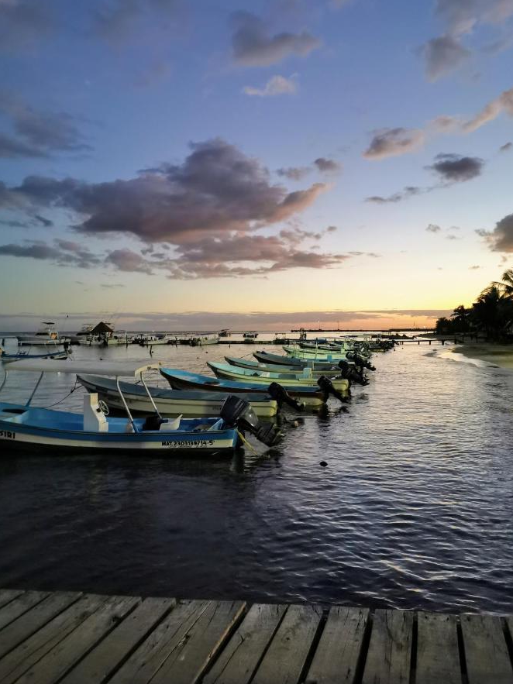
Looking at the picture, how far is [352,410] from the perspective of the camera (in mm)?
26421

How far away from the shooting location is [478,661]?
161 inches

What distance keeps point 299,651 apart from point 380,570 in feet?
15.2

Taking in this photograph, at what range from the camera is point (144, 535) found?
9.96 metres

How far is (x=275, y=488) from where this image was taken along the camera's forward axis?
517 inches

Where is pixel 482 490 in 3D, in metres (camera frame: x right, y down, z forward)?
(5.98, 3.95, 12.46)

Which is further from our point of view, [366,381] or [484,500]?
[366,381]

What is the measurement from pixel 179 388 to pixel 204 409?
5.89 m

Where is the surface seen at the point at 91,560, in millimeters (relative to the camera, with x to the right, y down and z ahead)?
(-3092, 4094, 8822)

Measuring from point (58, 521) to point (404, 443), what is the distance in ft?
41.0

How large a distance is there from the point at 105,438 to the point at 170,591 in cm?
883

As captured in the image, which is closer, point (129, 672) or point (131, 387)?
point (129, 672)

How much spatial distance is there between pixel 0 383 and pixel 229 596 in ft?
149

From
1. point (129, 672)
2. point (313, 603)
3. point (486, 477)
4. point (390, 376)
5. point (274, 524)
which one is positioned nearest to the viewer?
point (129, 672)

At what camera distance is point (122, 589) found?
770cm

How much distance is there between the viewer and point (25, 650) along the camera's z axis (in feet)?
14.3

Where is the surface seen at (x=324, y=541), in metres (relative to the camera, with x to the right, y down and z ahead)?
(1.38, 4.05, 9.55)

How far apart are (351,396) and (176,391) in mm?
14068

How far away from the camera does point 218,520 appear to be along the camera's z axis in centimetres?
1087

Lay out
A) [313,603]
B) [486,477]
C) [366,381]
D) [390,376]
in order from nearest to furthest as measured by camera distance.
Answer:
[313,603]
[486,477]
[366,381]
[390,376]

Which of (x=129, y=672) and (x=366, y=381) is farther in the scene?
(x=366, y=381)

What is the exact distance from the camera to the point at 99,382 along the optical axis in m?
24.9

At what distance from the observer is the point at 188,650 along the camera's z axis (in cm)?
432
